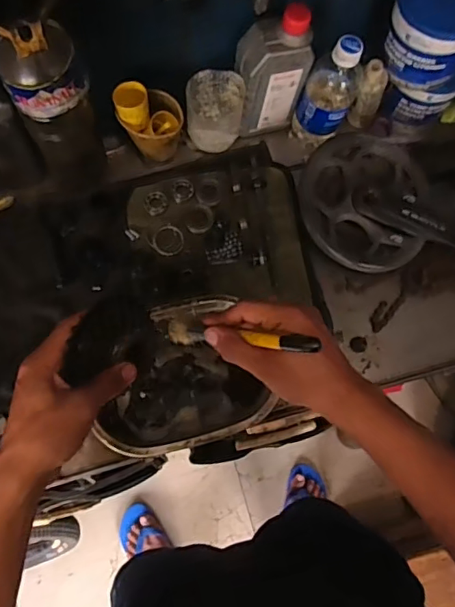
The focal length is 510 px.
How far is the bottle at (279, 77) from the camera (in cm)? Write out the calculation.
Endpoints: (301, 3), (241, 136)
Real size ≈ 17.9 cm
Size in pixels = √((301 − 241)² + (136 − 3)²) = 146 px
Distance = focal length × real size ÷ size in pixels = 510 × 17.9 ÷ 146 = 62.5 cm
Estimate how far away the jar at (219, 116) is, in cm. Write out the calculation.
Endpoints: (215, 70), (215, 153)
Real size ≈ 10.7 cm
Size in pixels = 153 − 70 = 83 px
Distance = focal length × real size ÷ size in pixels = 510 × 10.7 ÷ 83 = 65.7 cm
